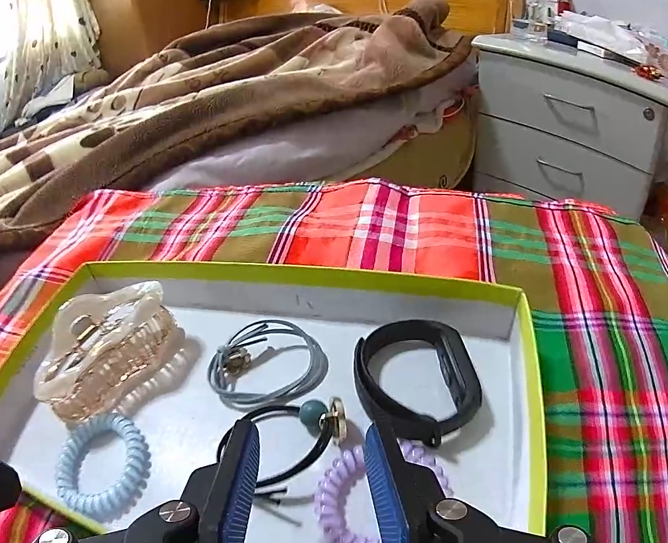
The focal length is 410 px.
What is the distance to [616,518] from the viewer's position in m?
0.12

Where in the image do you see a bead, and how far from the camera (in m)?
[314, 410], 0.170 m

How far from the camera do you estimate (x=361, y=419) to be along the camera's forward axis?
177 mm

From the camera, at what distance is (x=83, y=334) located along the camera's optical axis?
0.19 meters

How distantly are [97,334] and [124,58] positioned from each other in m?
2.23

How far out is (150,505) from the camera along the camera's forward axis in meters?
0.15

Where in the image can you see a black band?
[418,377]

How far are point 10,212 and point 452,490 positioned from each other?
0.68 meters

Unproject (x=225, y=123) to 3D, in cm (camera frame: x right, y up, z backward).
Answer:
(-15.0, 21.6, -54.4)

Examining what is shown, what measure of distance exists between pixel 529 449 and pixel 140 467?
17.0cm

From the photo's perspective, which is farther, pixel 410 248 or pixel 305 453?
pixel 410 248

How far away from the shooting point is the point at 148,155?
506mm

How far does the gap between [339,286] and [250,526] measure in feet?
0.42

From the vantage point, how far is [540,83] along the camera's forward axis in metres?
0.65

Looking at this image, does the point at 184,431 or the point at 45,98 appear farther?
the point at 45,98

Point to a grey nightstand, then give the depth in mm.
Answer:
[571, 118], 645 mm

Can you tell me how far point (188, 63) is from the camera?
1.11 metres

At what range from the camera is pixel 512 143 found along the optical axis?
2.527ft

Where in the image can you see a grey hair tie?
[268, 361]

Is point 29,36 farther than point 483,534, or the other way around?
point 29,36

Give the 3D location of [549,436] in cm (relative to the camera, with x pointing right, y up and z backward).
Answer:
(10.2, -7.2, -16.0)

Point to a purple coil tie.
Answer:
(352, 510)

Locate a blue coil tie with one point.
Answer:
[103, 467]
